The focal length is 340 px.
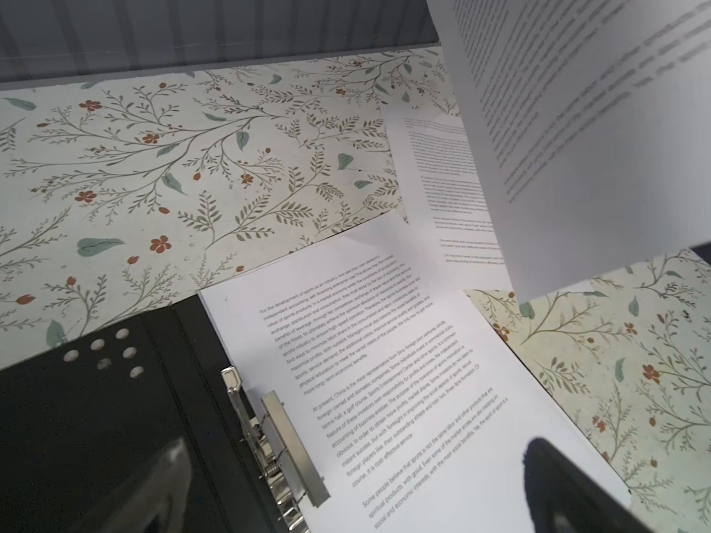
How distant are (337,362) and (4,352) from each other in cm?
22.0

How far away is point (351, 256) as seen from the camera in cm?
32.7

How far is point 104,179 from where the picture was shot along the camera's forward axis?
1.026 ft

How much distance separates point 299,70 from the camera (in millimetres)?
497

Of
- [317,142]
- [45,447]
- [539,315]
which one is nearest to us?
[45,447]

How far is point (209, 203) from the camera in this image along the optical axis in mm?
326

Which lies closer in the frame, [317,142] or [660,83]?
[660,83]

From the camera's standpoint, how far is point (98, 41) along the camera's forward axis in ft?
1.309

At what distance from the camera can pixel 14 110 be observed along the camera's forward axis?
332mm

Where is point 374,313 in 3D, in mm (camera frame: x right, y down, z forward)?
(17, 38, 299)

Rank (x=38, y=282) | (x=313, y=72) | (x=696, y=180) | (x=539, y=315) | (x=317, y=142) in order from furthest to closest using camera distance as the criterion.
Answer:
(x=313, y=72)
(x=317, y=142)
(x=539, y=315)
(x=38, y=282)
(x=696, y=180)

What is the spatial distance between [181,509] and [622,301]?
1.502ft

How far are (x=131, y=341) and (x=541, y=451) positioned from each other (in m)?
0.254

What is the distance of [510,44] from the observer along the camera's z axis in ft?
0.579

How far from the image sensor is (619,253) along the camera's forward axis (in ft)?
0.468

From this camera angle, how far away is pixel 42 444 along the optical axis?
7.75 inches

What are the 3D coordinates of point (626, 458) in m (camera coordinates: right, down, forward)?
(0.225, 0.149, 0.281)

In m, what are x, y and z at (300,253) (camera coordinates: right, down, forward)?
(-0.051, -0.011, 0.316)

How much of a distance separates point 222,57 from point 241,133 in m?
0.185

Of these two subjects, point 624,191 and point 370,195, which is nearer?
point 624,191

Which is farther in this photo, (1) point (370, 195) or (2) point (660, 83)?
(1) point (370, 195)

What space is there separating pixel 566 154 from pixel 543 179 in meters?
0.016

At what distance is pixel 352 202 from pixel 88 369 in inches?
10.30
